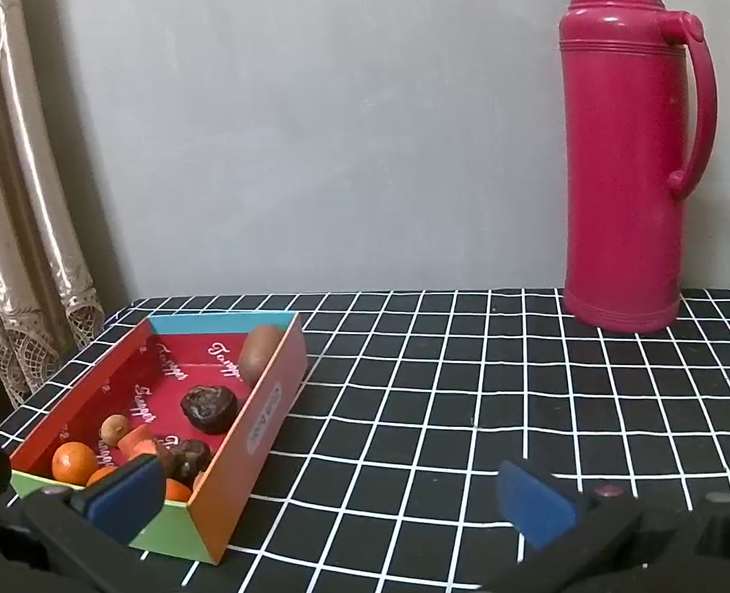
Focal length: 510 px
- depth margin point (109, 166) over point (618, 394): 30 cm.
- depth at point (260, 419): 36 cm.
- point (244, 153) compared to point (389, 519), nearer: Point (389, 519).
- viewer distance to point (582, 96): 42 cm.
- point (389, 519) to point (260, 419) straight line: 12 cm.
